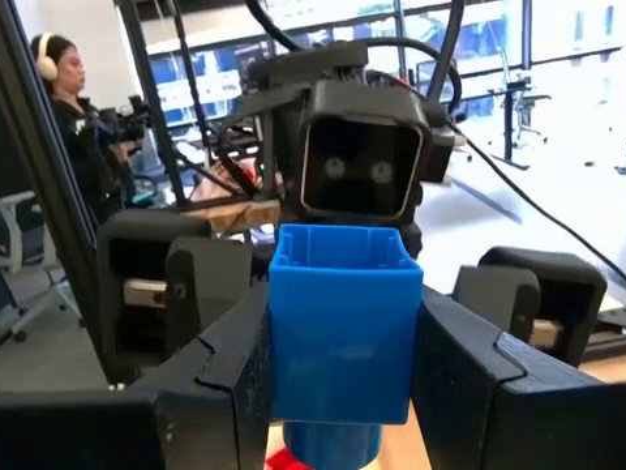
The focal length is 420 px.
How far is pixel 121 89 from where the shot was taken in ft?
11.16

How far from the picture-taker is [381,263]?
0.11m

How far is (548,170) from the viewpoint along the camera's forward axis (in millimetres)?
4212

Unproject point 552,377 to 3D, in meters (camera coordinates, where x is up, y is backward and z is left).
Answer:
(-0.021, -0.062, -0.035)

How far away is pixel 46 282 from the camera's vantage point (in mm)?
3019

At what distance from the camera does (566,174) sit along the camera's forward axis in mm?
4033

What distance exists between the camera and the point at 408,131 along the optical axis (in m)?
0.16

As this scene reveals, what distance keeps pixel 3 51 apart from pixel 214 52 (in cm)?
350.3

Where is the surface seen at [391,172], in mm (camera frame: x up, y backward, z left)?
(24, -167, -31)

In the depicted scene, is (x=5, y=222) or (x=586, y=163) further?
(x=586, y=163)

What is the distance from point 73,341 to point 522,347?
2874 millimetres

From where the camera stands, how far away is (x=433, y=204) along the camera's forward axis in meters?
3.81

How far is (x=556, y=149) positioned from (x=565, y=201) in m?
1.28

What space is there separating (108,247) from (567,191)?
411.9cm

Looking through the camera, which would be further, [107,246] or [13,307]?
[13,307]

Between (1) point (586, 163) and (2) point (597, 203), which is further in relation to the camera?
(1) point (586, 163)

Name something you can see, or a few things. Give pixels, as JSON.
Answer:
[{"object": "person", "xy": [64, 92]}]

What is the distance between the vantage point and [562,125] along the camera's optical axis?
4540 millimetres
